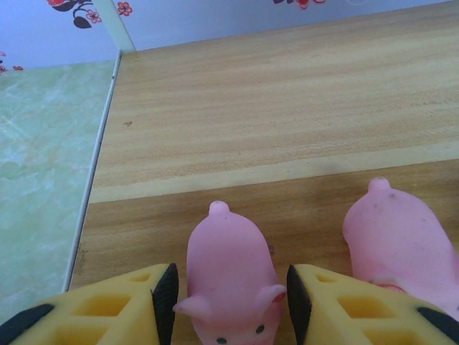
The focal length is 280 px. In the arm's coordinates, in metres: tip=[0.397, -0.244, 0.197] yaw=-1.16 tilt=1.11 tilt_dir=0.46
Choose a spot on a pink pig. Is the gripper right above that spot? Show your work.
Pink pig: at (237, 294)
Spot straight below the gripper: (232, 260)
Gap right in the image: about 0.003 m
Gap up in the image: about -0.013 m
Image right, in the arm's axes = (cos(yaw), sin(yaw)) = (cos(-1.16), sin(-1.16)) = (0.399, -0.917)
Image up, in the arm's axes = (-sin(yaw), cos(yaw)) = (0.917, 0.399)
Move = gap right * image right + gap up * image up = 0.003 * (0.399, -0.917) + (-0.013) * (0.917, 0.399) = (-0.011, -0.008) m
Goal = tip + move = (0.397, -0.244) + (-0.011, -0.008) = (0.386, -0.252) m
Distance to move = sqrt((-0.011)^2 + (-0.008)^2) = 0.014 m
Lined up (within 0.02 m)? 0.014 < 0.02, so yes
